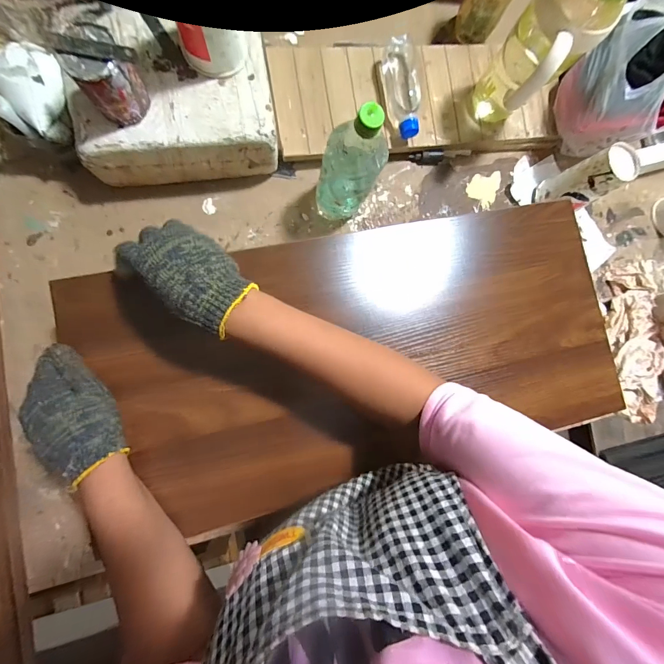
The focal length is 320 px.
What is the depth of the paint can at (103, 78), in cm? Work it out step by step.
Opposite edges: (67, 26), (139, 122)
Actual size ≈ 14.0 cm
Size in pixels = sqrt((139 - 67)^2 + (122 - 26)^2) = 120 px
Distance = focal length * actual size / size in pixels = 320 * 14.0 / 120 = 37.3 cm
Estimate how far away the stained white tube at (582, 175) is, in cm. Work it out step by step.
Opposite edges: (534, 202), (636, 151)
Actual size ≈ 19.5 cm
Size in pixels = sqrt((636 - 534)^2 + (202 - 151)^2) = 114 px
Distance = focal length * actual size / size in pixels = 320 * 19.5 / 114 = 54.7 cm
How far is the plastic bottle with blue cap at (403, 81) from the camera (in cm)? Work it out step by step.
Opposite edges: (394, 37), (409, 140)
Actual size ≈ 17.2 cm
Size in pixels = sqrt((409 - 394)^2 + (140 - 37)^2) = 104 px
Distance = focal length * actual size / size in pixels = 320 * 17.2 / 104 = 52.9 cm
